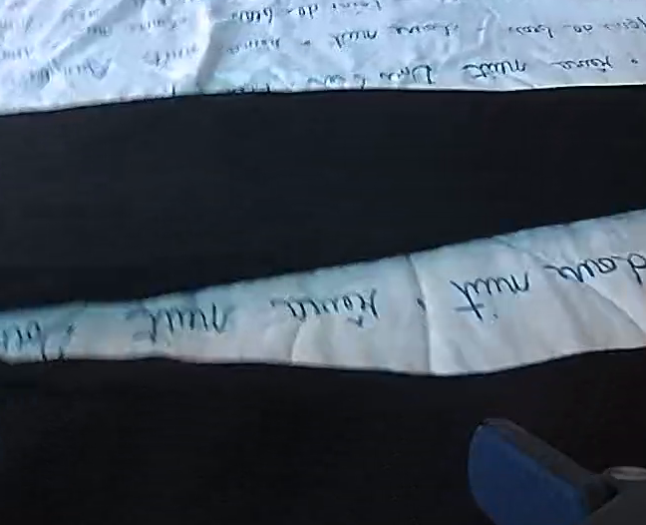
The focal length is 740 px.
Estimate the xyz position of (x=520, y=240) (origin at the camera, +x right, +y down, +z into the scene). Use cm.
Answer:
(8.6, -1.0, 31.2)

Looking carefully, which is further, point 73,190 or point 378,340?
point 73,190

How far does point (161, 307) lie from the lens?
29.2cm

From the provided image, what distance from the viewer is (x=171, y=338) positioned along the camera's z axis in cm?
27.8

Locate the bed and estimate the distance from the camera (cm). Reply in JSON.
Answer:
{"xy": [329, 12], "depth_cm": 53.4}

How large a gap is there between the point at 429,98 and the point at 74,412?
0.236 metres

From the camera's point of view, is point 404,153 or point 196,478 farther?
point 404,153

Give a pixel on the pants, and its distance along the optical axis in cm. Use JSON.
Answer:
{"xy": [229, 202], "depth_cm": 32.2}

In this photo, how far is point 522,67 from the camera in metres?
0.448

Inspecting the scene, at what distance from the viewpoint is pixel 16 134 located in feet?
1.224

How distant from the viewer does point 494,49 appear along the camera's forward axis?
0.467 m

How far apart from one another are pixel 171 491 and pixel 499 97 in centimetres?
26.8

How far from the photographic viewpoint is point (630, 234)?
0.311 meters

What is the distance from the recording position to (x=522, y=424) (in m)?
0.232

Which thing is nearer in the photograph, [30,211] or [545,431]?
[545,431]

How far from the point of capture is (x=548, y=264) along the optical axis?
29.9cm

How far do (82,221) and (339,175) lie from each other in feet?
0.382

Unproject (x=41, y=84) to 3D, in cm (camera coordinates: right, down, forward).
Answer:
(-18.8, -12.1, 46.4)

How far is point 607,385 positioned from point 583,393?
1.0cm
